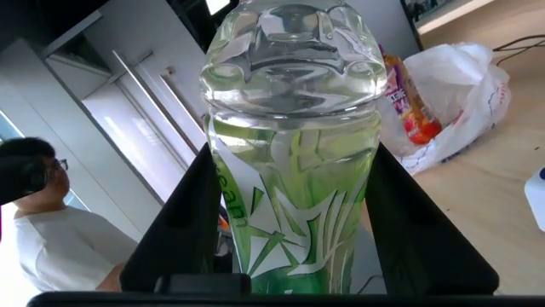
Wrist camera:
- Euclidean the shopping bag at [464, 77]–the spot at [518, 44]: 22 cm
- the spot at [146, 138]/the shopping bag at [464, 77] closer to camera: The shopping bag at [464, 77]
- camera range gap the spot at [498, 118] over the spot at [498, 176]: 10 cm
- viewer distance to the spot at [109, 160]: 215 cm
- front-most of the spot at [518, 44], the spot at [155, 55]: The spot at [518, 44]
